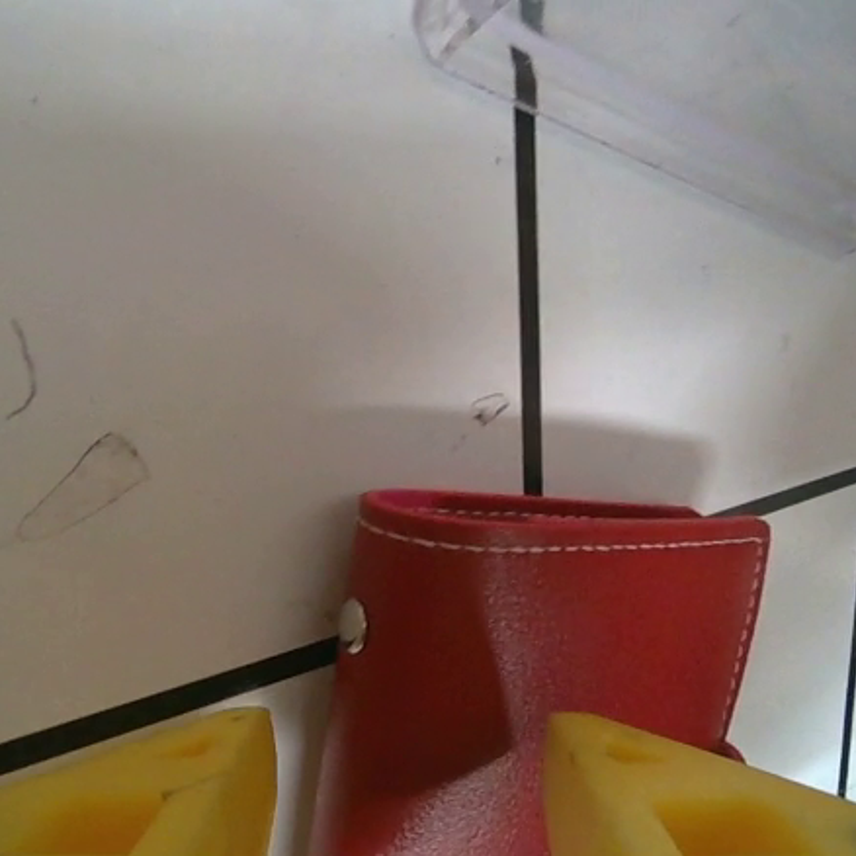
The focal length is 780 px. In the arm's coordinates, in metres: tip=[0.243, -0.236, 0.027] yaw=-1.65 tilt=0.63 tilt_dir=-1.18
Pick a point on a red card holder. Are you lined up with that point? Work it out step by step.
Red card holder: at (501, 612)
Going straight down, the gripper lands at: (398, 737)
Gap right in the image ~ 0.013 m
Gap up in the image ~ 0.016 m
Image right, in the arm's axes = (cos(yaw), sin(yaw)) = (cos(-1.65), sin(-1.65)) = (-0.079, -0.997)
Image up, in the arm's axes = (-sin(yaw), cos(yaw)) = (0.997, -0.079)
Move = gap right * image right + gap up * image up = 0.013 * (-0.079, -0.997) + 0.016 * (0.997, -0.079) = (0.015, -0.014) m
Target = tip + move = (0.243, -0.236) + (0.015, -0.014) = (0.258, -0.250) m
Length of the move = sqrt(0.015**2 + (-0.014)**2) = 0.021 m
Lined up (within 0.02 m)? 0.021 >= 0.02, so no
